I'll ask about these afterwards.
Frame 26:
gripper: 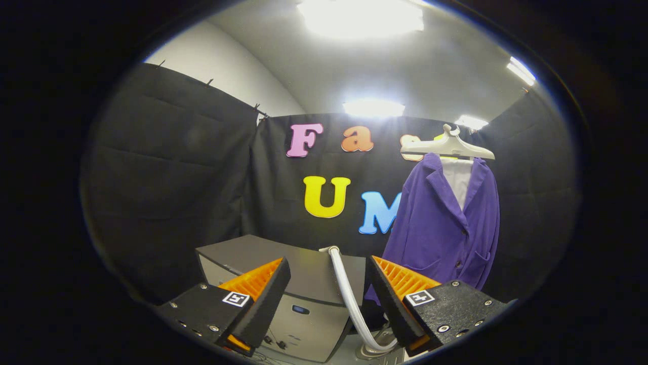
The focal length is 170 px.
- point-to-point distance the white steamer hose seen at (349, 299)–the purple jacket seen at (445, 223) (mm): 373
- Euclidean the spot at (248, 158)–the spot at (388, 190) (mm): 1029
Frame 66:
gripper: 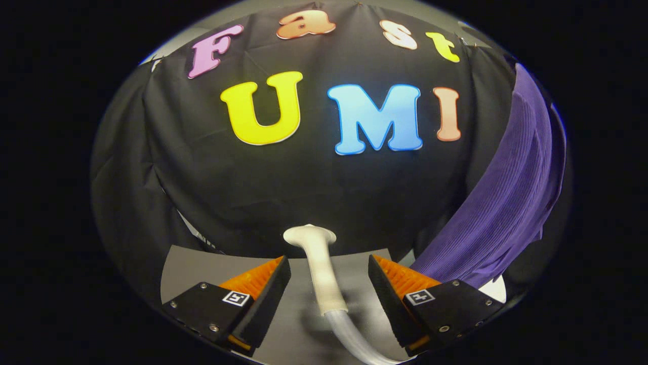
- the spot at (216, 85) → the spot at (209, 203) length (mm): 606
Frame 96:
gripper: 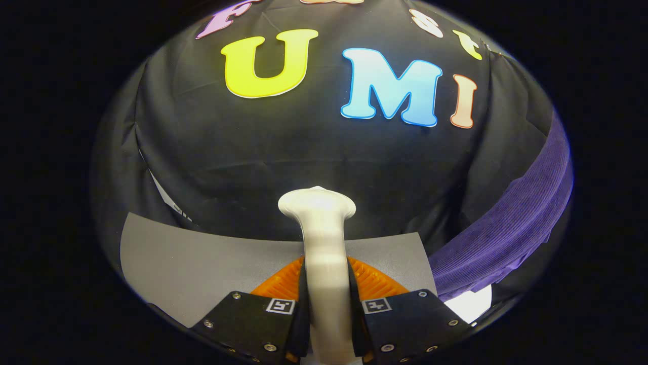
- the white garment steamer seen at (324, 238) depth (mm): 134
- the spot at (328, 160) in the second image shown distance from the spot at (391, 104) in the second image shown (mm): 377
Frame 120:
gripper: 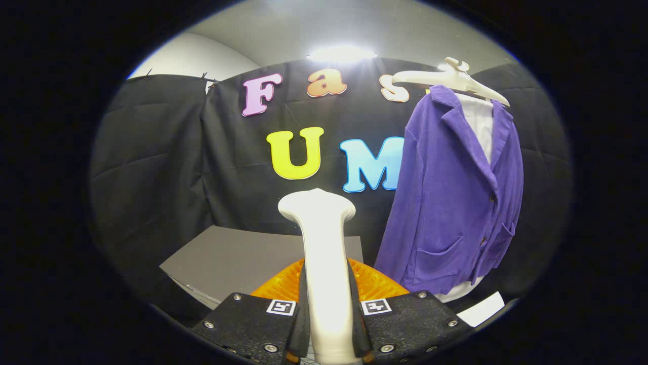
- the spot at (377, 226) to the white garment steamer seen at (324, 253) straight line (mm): 879
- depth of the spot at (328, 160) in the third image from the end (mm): 677
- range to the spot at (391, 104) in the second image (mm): 551
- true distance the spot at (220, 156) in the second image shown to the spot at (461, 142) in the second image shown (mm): 1203
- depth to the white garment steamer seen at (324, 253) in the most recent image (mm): 121
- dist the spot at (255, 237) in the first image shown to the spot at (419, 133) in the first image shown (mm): 1344
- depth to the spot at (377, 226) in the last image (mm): 927
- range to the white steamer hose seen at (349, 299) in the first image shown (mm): 254
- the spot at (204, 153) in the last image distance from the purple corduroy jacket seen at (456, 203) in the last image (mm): 1169
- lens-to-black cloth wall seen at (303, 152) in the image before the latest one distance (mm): 605
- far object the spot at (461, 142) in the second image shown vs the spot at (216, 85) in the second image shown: spot at (461, 142) in the second image shown
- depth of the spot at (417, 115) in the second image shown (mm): 578
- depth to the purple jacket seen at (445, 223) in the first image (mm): 405
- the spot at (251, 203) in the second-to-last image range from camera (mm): 683
